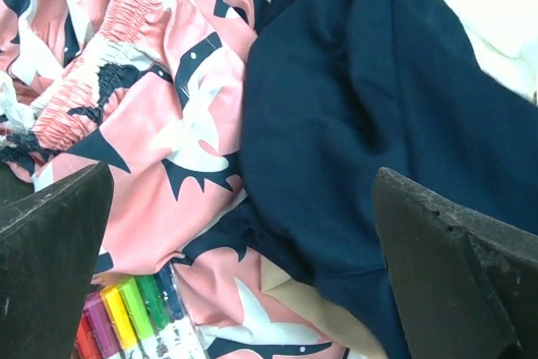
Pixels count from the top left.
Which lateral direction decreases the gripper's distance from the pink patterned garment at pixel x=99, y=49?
Left
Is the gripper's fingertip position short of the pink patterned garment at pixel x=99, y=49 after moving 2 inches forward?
Yes
